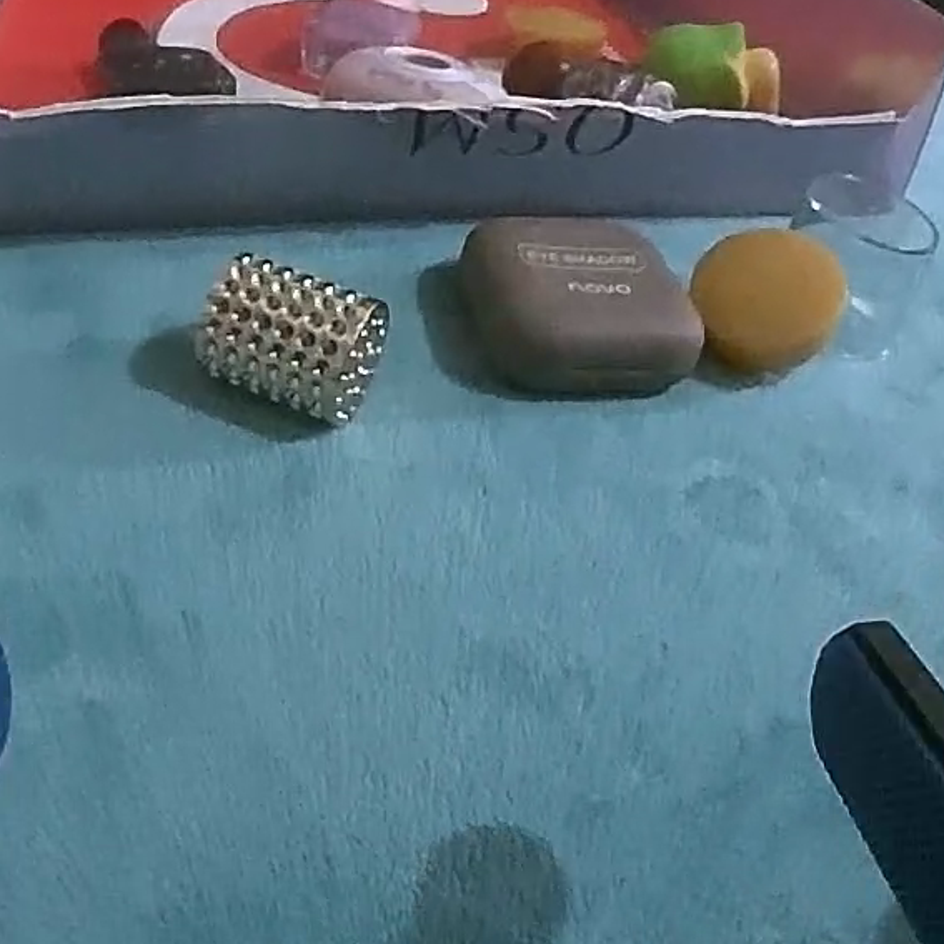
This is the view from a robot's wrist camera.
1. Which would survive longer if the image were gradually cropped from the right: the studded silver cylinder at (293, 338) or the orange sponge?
the studded silver cylinder
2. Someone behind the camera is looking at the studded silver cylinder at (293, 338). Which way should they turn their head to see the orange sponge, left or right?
right
